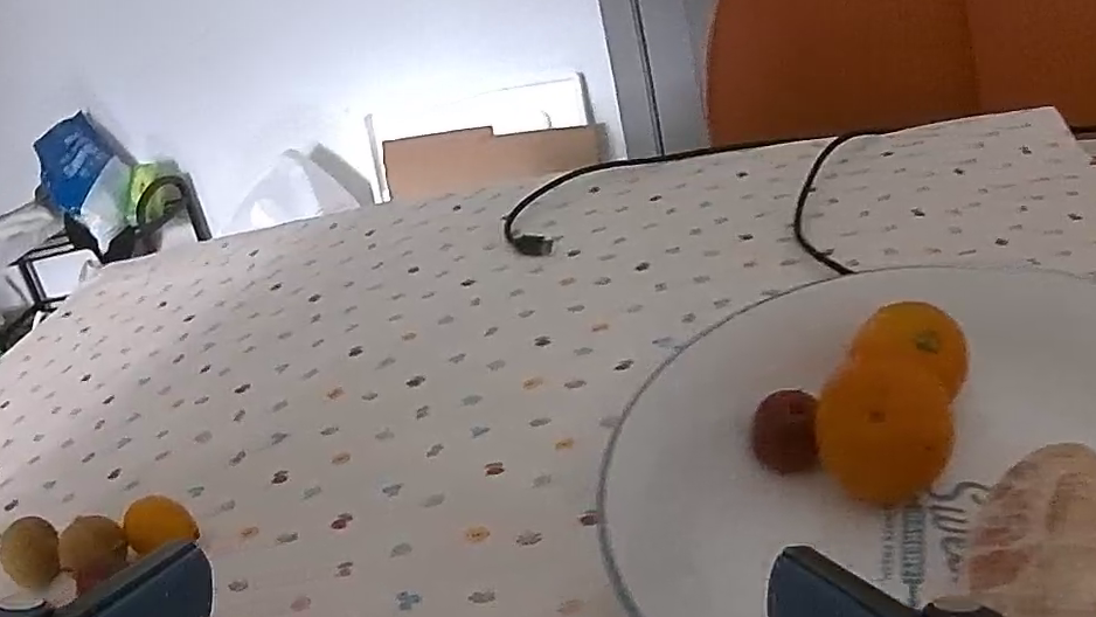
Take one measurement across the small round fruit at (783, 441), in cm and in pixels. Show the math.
Physical size ≈ 2.6 cm
Opposite edges: (780, 391), (785, 475)
Size in the image = √((785 - 780)² + (475 - 391)²) = 84 px
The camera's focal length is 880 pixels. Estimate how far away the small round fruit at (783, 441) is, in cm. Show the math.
Depth = focal length · physical size / size in the image = 880 · 2.6 / 84 = 27.2 cm
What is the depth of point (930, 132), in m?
0.472
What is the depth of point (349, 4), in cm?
166.8
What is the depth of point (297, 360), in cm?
40.7
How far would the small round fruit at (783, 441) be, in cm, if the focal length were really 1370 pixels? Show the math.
Depth = focal length · physical size / size in the image = 1370 · 2.6 / 84 = 42.4 cm
